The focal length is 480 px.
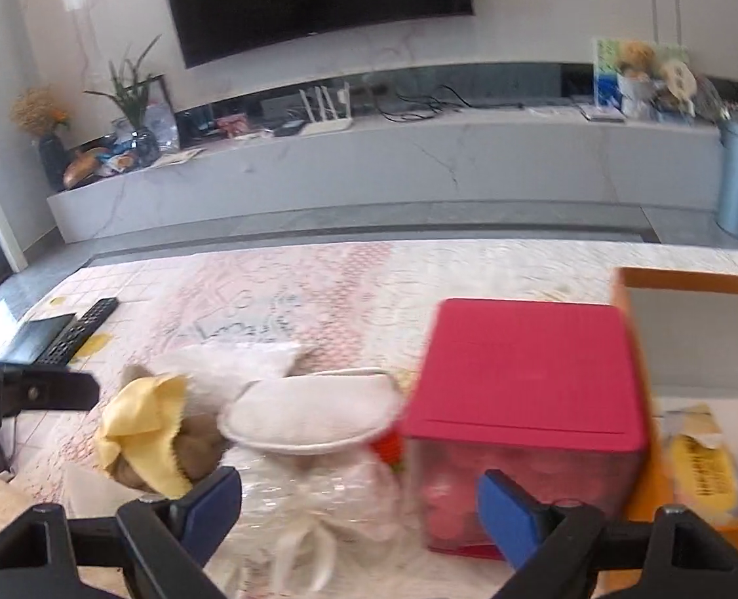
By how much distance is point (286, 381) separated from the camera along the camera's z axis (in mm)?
365

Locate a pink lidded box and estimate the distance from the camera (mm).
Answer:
[527, 371], 246 mm

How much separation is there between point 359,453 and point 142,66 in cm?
236.0

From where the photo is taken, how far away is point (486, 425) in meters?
0.22

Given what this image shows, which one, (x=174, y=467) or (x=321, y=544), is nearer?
(x=321, y=544)

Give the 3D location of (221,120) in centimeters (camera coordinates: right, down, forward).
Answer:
(-67.1, -84.4, 211.0)

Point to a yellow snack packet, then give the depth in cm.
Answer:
(700, 463), 25.6 cm

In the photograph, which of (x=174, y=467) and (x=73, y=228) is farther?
(x=73, y=228)

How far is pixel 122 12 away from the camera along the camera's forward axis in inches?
72.89

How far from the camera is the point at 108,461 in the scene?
33.2 cm

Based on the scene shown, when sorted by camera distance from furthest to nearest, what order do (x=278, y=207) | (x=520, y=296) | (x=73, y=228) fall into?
1. (x=73, y=228)
2. (x=278, y=207)
3. (x=520, y=296)

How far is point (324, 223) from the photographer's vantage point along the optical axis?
1832 millimetres

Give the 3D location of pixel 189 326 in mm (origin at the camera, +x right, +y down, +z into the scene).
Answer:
(-216, 29, 570)

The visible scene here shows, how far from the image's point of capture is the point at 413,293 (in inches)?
21.41

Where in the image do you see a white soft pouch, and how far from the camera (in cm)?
(310, 417), 31.0 cm

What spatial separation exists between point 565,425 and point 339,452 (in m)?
0.14

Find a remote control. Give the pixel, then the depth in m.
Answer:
(75,328), 0.613 m

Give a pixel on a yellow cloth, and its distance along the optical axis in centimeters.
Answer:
[147, 430], 31.8 centimeters

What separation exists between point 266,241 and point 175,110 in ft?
3.04

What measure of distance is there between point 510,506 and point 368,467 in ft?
0.62

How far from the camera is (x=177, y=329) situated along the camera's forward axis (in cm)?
56.8

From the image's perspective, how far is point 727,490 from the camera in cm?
23.8

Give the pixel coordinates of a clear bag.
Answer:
[317, 508]
